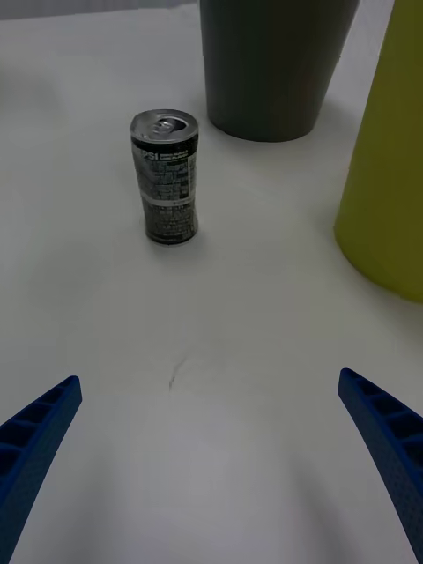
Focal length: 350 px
### How much jaw opening does the can require? (in centimetres)
4.7

### What is the maximum extent of the can? (in centimetres)
11.0

### Say the depth of the can. (in centimetres)
26.2

